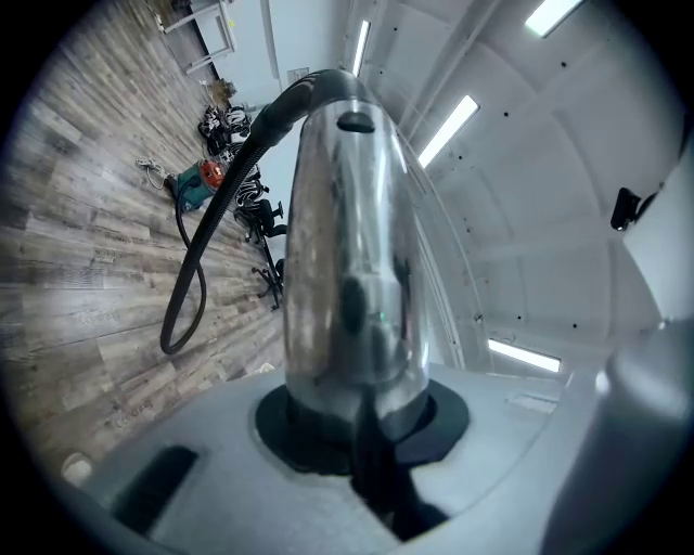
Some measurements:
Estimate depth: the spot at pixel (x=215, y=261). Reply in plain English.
The depth is 1.28 meters.
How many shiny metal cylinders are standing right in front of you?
One.
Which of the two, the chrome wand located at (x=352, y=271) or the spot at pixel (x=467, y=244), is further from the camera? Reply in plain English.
The spot at pixel (x=467, y=244) lies farther out.
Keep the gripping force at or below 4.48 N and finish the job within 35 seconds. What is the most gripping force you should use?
The gripping force should be no more than 4.48 N.
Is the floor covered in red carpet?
No, it's grey-brown wood-look planks.
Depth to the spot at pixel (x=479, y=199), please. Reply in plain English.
That's 2.28 meters.
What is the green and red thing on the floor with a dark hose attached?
It looks like a shop vacuum.
